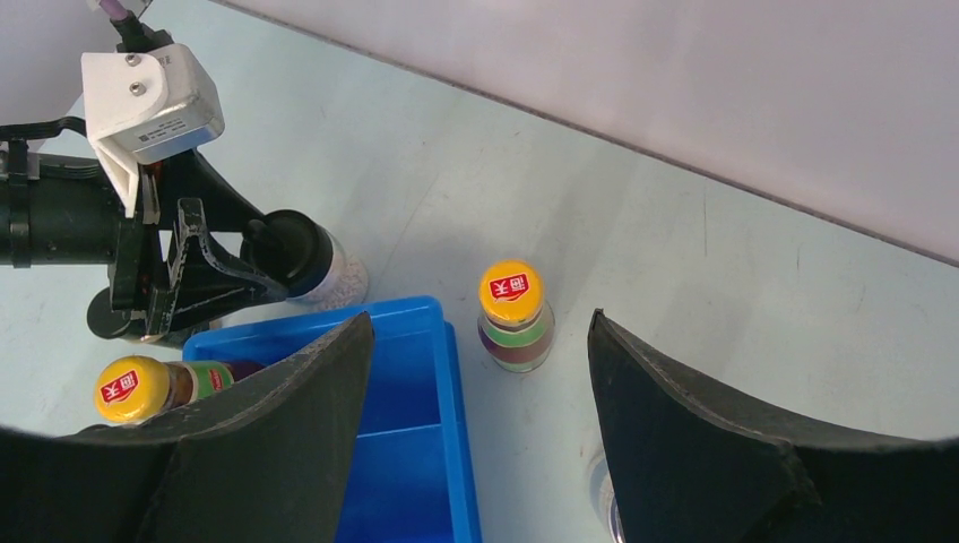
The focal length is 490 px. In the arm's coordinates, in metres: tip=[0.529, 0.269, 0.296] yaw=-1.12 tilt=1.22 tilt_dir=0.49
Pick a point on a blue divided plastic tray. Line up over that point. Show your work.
Blue divided plastic tray: pixel (411, 491)
Where the gripper would land: (516, 396)
Error right in the picture ≈ -0.086 m
Error up in the picture ≈ -0.075 m
Picture right, in the arm's axes = (cos(yaw), sin(yaw)) = (cos(-1.12), sin(-1.12)) = (0.436, -0.900)
Picture up, in the arm's axes = (-sin(yaw), cos(yaw)) = (0.900, 0.436)
Move = error right * picture right + error up * picture up = -0.086 * (0.436, -0.900) + (-0.075) * (0.900, 0.436) = (-0.105, 0.045) m
New position = tip + move = (0.529, 0.269) + (-0.105, 0.045) = (0.424, 0.314) m
Length of the move = sqrt((-0.105)^2 + 0.045^2) = 0.114 m
Lined up before moving (within 0.02 m)? 0.114 >= 0.02, so no
